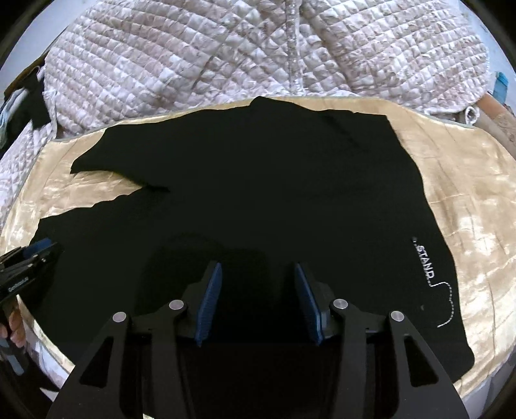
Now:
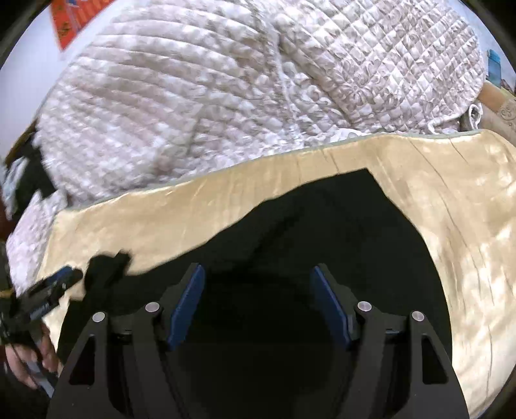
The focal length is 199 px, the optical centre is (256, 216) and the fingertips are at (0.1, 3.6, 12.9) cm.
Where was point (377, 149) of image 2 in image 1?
[374, 107]
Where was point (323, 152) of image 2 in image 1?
[324, 101]
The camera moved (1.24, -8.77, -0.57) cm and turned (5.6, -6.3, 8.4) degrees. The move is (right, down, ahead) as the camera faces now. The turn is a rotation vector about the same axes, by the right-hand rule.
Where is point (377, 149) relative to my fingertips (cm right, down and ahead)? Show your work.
In image 1: (374, 107)
Lens distortion: too large to triangulate
Estimated depth ≈ 25.8 cm
Right of the camera ≈ 19.0 cm
Down from the camera ≈ -10.6 cm
Offset = (right, down, depth) - fingertips = (19.0, -10.6, 25.8) - (0.1, 3.6, 12.9) = (18.9, -14.2, 12.9) cm
Between the fingers? no
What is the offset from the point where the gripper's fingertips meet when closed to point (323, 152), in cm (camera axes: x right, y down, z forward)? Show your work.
In image 1: (324, 101)
Lens distortion: too large to triangulate
Estimated depth ≈ 30.6 cm
Right of the camera ≈ 11.2 cm
Down from the camera ≈ -10.6 cm
Offset = (right, down, depth) - fingertips = (11.2, -10.6, 30.6) - (0.1, 3.6, 12.9) = (11.1, -14.2, 17.7) cm
Between the fingers? no
